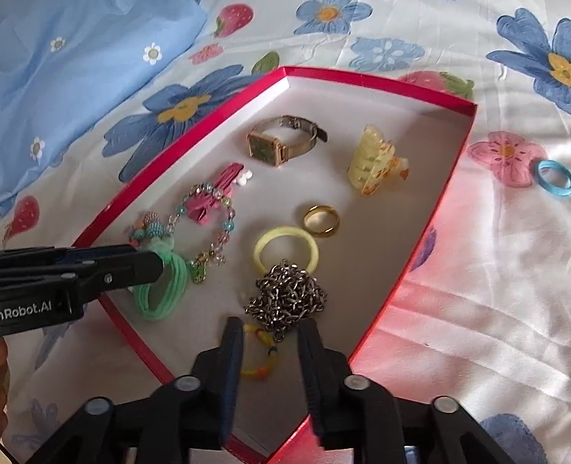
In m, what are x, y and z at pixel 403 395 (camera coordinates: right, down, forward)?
(0.055, 0.073, 0.116)

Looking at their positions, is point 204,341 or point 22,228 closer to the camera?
point 204,341

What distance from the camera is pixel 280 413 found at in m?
0.123

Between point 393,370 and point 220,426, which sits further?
point 393,370

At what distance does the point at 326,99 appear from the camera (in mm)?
286

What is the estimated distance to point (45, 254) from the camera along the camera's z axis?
15.2cm

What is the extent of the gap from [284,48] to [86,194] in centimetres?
39.4

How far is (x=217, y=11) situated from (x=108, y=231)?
2.085 ft

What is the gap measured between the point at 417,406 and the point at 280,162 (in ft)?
0.648

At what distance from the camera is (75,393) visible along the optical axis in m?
0.146

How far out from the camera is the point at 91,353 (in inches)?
6.38

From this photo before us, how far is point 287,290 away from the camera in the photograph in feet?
0.510

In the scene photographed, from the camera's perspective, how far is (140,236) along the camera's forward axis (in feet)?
0.710

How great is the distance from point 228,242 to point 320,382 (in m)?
0.136

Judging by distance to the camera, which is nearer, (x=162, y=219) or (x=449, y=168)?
(x=449, y=168)

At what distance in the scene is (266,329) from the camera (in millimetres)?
153

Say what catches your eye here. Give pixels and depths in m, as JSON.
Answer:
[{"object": "blue pillow", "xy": [65, 39], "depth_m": 0.496}, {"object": "white bed sheet", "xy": [505, 304], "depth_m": 0.129}]

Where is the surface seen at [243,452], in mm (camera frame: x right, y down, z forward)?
(-15, 87, 95)
